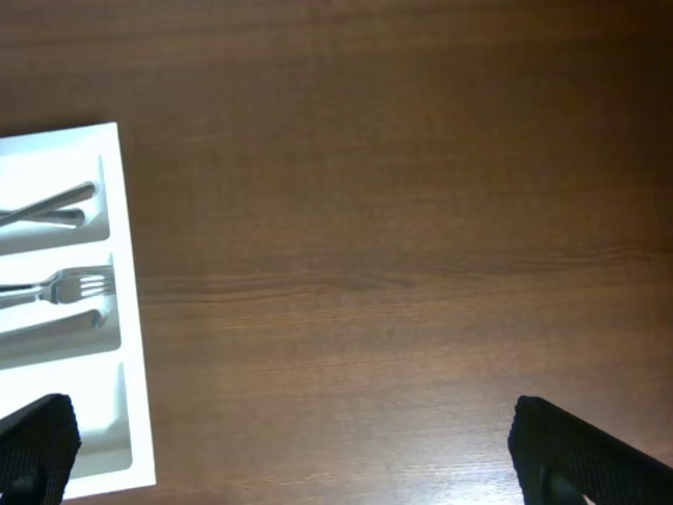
> If the gripper moves 7 inches in the direction it points, is it still short of the fork at (66, 288), or not?
Yes.
> How far apart sideways are the gripper tips and the fork at (66, 288), and in what direction? Measure in inches.
8.8 inches left or so.
